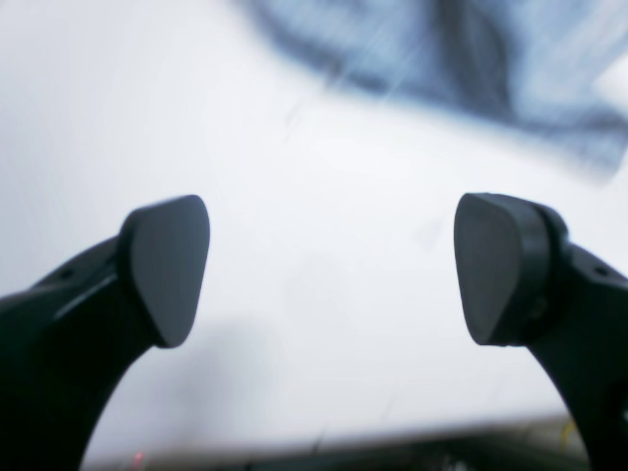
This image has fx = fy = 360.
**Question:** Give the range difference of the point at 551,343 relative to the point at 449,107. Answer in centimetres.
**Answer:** Roughly -17.8 centimetres

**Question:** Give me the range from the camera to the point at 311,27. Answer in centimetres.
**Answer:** Roughly 27.6 centimetres

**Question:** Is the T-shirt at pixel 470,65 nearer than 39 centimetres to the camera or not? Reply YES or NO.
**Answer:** YES

